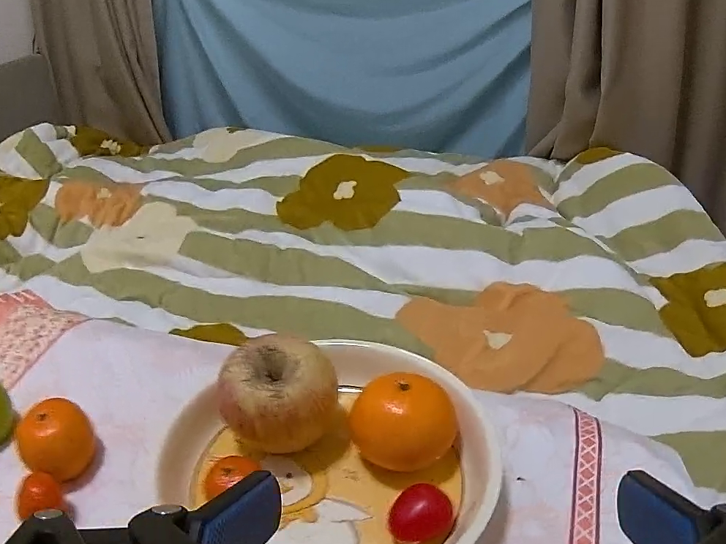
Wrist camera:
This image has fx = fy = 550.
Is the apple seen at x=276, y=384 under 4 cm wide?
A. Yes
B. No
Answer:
B
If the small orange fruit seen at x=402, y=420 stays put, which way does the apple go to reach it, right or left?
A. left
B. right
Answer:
B
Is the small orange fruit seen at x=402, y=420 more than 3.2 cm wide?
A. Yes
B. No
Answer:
A
